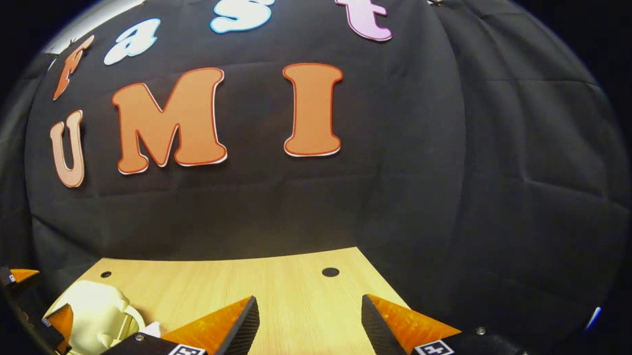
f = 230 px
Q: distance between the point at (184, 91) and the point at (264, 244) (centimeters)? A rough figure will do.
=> Somewhere around 57 cm.
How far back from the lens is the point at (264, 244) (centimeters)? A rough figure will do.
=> It's 65 cm away.
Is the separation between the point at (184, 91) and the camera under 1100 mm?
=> Yes
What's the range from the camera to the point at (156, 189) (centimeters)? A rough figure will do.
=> It's about 51 cm away.
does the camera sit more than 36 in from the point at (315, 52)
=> No
